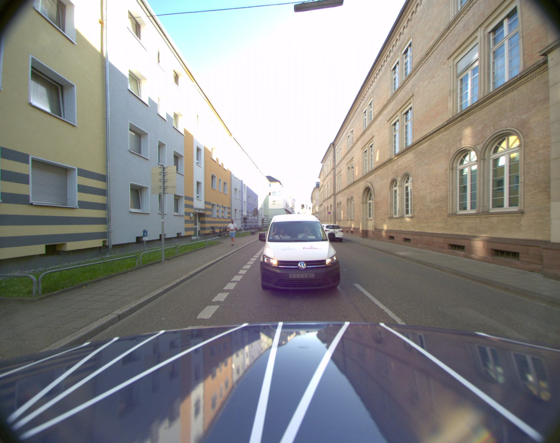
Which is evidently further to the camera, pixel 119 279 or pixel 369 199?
pixel 369 199

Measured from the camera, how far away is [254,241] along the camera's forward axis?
16.8 m

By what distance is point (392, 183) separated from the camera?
13.8 m

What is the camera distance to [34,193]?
578 cm

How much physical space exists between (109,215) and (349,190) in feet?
72.7

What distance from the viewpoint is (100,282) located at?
504 cm

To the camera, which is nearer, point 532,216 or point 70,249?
point 532,216

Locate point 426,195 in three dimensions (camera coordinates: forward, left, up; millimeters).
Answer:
(10263, -7583, 1482)

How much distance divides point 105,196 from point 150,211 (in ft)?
8.77

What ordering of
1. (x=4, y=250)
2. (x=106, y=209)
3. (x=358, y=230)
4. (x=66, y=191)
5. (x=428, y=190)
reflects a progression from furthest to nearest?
1. (x=358, y=230)
2. (x=428, y=190)
3. (x=106, y=209)
4. (x=66, y=191)
5. (x=4, y=250)

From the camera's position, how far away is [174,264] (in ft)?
24.8

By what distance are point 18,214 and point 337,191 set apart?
97.3ft

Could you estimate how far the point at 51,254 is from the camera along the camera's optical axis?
630cm

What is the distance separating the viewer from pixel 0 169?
4.86 meters

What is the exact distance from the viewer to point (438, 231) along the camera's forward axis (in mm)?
9410

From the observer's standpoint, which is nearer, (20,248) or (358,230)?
(20,248)

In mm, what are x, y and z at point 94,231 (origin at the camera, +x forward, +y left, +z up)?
(7343, 6959, -285)

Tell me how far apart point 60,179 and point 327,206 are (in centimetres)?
3422

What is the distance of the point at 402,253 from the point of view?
10156mm

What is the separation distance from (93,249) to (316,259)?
8.32 m

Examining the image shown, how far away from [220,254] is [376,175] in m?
13.8

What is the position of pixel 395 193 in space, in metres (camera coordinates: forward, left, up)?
(13.90, -8.12, 2.15)

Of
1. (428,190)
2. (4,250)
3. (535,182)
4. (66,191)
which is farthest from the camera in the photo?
(428,190)
